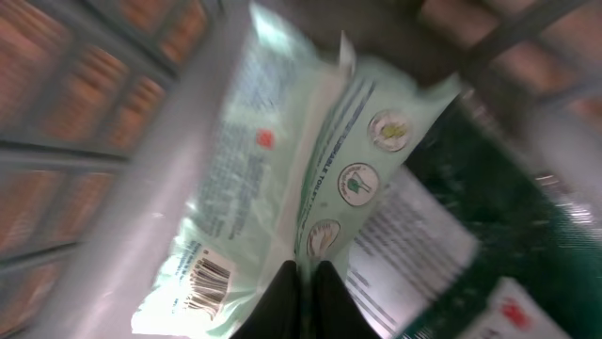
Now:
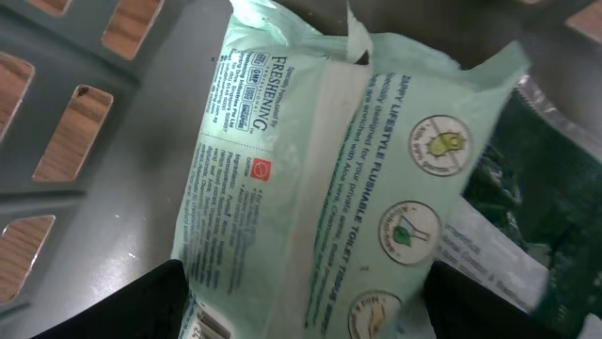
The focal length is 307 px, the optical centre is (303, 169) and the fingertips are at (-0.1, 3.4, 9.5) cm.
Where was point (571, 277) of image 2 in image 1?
[495, 249]
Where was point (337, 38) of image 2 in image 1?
[331, 52]
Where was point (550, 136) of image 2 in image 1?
[484, 142]
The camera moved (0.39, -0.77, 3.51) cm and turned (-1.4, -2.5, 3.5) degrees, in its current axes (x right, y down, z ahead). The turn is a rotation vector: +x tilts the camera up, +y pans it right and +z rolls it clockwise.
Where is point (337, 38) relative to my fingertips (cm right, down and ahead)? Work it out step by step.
Match in image 1: (331, 52)
Lens distortion: small
Corrected for the turn = (331, 52) rotated by (1.4, 2.5, -3.5) degrees = (337, 41)
Disparity in y = 41 − 38 = 3 px, too small to triangulate
Depth ≈ 8.6 cm
Right of the camera = (x − centre x) × depth / focal length = (337 − 303) × 8.6 / 307 = 1.0 cm
Down from the camera = (y − centre y) × depth / focal length = (38 − 169) × 8.6 / 307 = -3.7 cm
Offset = (right, down, depth) − fingertips = (1.0, -3.7, 8.6) − (-0.1, 3.4, 9.5) = (1.1, -7.1, -0.9) cm
If I closed now, would that point be between the fingertips? no
